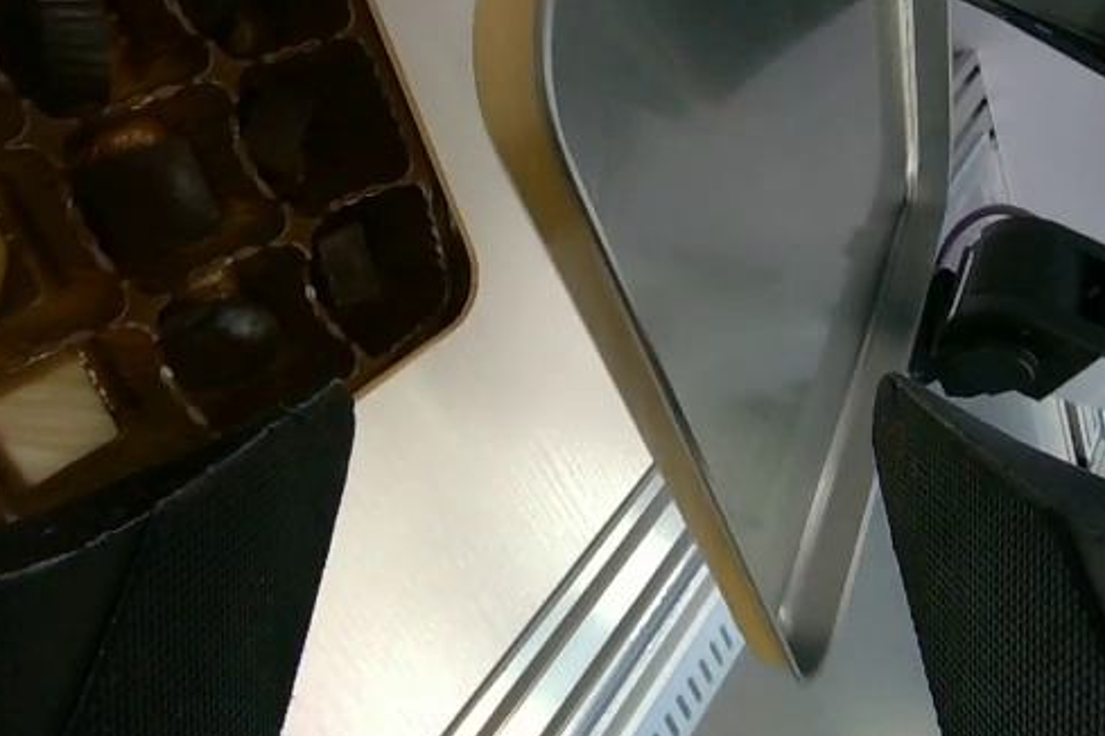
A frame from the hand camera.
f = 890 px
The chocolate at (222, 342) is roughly 3 cm across.
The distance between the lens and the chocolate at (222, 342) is 23 cm.
